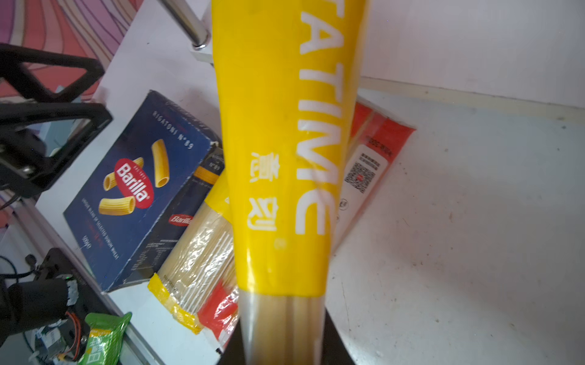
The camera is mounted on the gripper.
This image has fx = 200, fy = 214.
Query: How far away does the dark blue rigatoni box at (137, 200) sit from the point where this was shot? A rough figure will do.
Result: 24 cm from the camera.
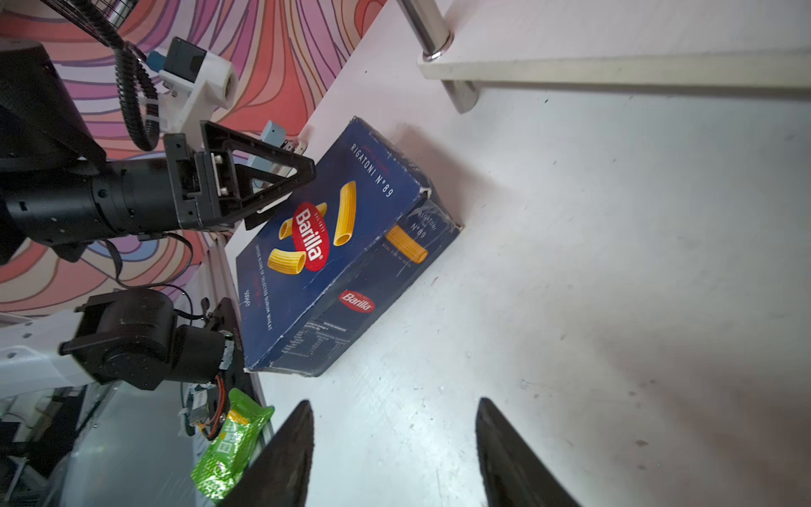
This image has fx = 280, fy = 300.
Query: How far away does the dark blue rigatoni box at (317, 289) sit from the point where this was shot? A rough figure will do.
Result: 22 cm from the camera.
